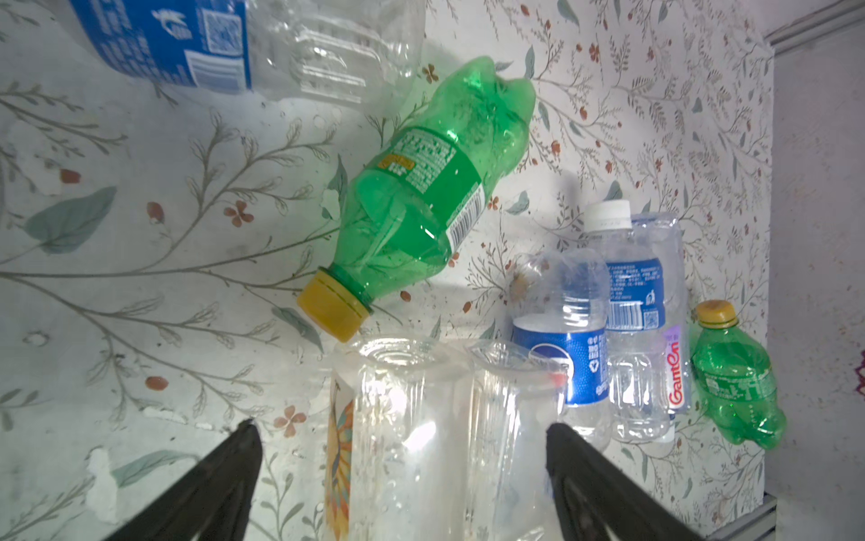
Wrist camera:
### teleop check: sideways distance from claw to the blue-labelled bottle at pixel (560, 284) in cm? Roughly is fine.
About 9 cm right.

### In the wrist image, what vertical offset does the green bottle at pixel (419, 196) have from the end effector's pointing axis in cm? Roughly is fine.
6 cm up in the wrist view.

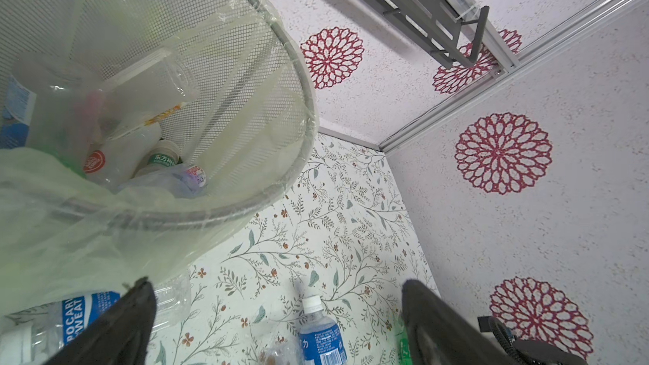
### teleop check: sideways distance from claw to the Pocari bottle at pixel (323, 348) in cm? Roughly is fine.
About 5 cm right.

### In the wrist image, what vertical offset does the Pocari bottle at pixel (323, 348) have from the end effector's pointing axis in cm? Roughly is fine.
32 cm down in the wrist view.

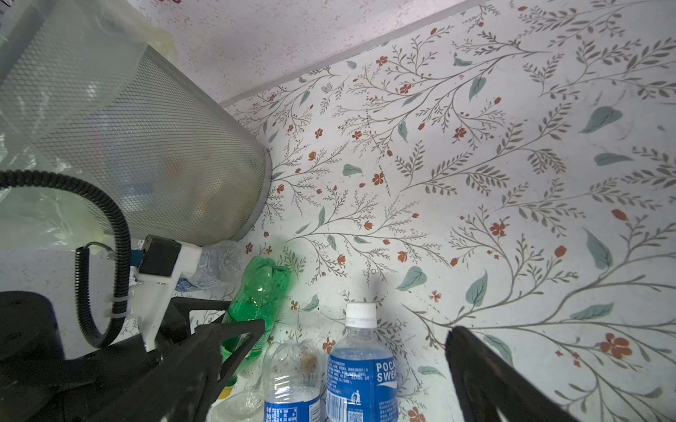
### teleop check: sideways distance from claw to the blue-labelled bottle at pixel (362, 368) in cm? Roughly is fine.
About 2 cm right.

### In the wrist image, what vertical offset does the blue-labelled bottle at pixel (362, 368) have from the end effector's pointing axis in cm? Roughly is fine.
12 cm down in the wrist view.

